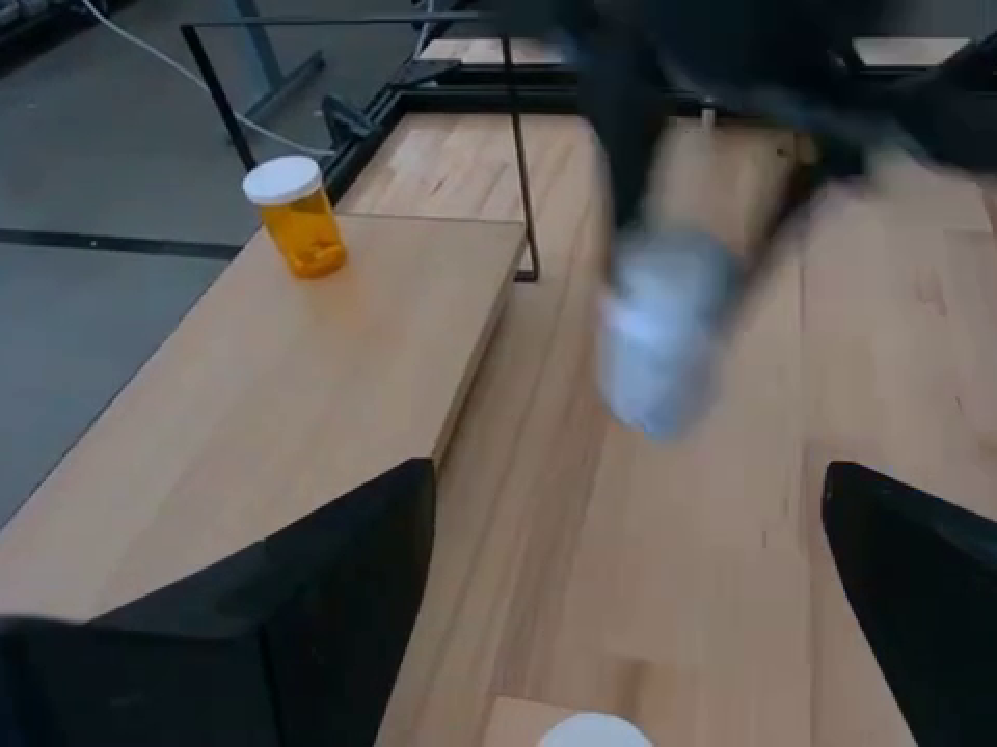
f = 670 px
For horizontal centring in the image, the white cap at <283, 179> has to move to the right.
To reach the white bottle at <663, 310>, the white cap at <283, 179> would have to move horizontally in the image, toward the right.
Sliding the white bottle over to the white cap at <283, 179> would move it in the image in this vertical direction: up.
